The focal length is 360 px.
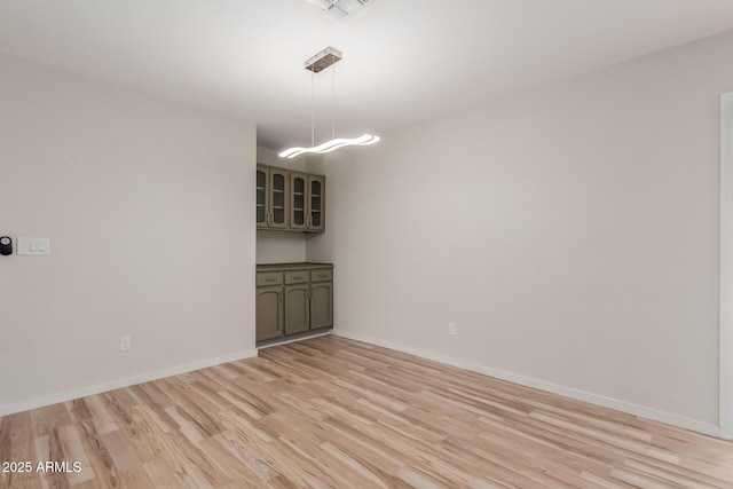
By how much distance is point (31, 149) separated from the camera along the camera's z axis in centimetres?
273

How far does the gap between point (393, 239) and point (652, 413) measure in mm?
2777

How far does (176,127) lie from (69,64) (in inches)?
34.9

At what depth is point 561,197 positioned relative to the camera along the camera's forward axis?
120 inches

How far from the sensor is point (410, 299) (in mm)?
4172

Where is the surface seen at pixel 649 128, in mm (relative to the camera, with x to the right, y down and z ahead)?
(2068, -844, 2615)

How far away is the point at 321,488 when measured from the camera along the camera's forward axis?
6.01 ft

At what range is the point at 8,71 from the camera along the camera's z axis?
266 cm

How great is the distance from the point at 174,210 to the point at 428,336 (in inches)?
116

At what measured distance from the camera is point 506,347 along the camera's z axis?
3.37 meters

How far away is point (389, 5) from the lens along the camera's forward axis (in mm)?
2121

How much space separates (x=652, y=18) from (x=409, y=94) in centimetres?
177

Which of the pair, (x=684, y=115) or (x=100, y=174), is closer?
(x=684, y=115)

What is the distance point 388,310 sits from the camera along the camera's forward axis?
440 centimetres

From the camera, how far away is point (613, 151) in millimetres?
2768

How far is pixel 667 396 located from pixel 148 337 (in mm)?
4212

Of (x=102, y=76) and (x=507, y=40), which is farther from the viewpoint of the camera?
(x=102, y=76)

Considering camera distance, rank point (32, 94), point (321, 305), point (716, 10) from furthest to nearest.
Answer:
point (321, 305)
point (32, 94)
point (716, 10)

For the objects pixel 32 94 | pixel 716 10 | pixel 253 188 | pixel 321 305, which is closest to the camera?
pixel 716 10

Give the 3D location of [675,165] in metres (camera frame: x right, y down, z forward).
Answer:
(2.17, -0.55, 2.52)

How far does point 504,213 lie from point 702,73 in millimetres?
1620

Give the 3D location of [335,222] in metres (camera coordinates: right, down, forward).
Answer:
(-0.45, -0.31, 5.07)

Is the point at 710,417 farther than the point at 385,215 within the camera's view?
No
